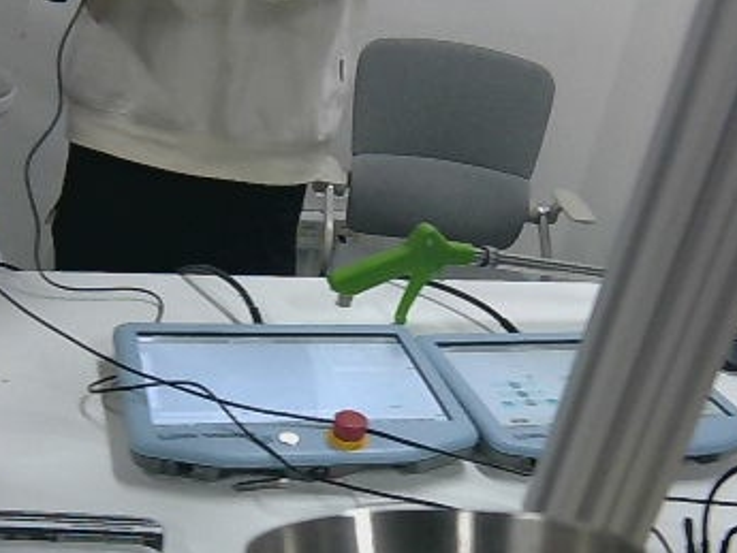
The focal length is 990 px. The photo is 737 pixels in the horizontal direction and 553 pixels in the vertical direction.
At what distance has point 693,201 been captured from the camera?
0.411 metres

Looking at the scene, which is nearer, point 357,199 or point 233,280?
point 233,280

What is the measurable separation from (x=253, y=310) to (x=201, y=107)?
332 mm

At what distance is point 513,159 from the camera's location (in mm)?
2265

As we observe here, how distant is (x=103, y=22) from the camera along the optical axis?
1.226m

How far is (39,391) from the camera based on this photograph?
850mm

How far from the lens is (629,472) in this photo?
464 mm

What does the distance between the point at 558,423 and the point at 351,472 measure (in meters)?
0.371

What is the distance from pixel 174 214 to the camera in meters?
1.323

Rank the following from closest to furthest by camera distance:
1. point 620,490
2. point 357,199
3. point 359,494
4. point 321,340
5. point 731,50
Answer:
point 731,50
point 620,490
point 359,494
point 321,340
point 357,199

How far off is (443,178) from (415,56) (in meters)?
0.262

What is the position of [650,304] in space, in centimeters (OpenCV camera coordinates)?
(12.0, 1.2, 42.4)

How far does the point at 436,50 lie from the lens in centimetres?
216.0

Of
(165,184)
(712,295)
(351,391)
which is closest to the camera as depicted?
(712,295)

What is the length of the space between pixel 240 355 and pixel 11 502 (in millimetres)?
270

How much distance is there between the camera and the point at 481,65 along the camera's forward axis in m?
2.177

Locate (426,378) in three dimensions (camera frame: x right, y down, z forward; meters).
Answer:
(0.055, 0.097, 0.936)

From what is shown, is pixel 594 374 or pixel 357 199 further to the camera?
pixel 357 199

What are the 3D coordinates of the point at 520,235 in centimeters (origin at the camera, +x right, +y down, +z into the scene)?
(36.4, -9.6, 241.3)

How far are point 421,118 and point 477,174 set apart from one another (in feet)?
0.571

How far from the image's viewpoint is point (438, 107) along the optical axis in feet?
7.218

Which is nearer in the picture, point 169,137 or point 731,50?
point 731,50

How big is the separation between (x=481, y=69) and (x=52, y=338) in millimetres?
1442
